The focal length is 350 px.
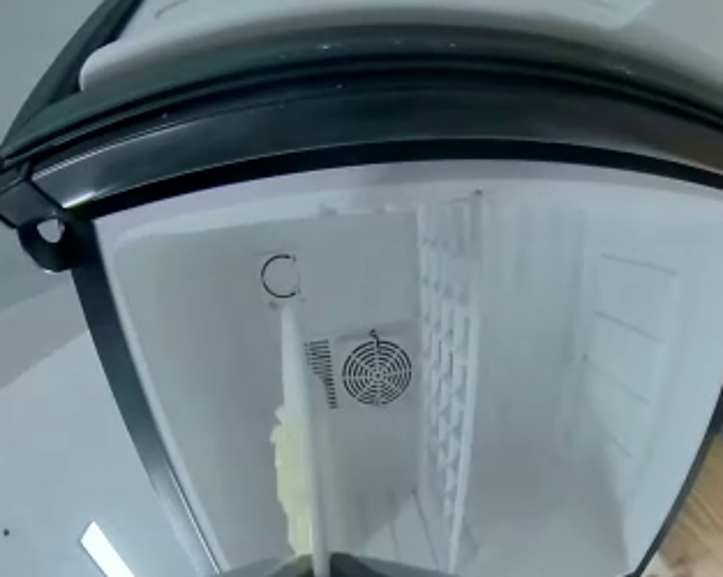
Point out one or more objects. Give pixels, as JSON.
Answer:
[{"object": "plate", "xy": [299, 476]}]

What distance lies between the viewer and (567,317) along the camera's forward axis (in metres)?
0.379

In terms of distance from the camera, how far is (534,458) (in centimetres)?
40.6

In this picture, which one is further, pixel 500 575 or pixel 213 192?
pixel 500 575

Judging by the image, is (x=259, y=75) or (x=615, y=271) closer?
(x=259, y=75)

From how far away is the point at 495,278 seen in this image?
37.7 cm

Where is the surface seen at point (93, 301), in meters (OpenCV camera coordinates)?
(-0.137, -0.001, 0.153)

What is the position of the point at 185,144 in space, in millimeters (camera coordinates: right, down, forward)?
(-60, -54, 117)

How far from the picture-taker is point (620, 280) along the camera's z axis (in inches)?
12.44

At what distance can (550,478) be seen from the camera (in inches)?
14.76

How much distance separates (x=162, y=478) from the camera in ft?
0.569

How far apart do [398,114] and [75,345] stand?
1.583 metres

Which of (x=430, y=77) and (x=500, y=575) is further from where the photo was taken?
(x=500, y=575)

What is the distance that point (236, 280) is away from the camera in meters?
0.360

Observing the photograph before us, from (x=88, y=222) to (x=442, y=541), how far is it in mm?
419

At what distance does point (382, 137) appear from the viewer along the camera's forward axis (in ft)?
0.429

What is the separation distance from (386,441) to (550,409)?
21.4 cm

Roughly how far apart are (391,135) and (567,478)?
0.446 m
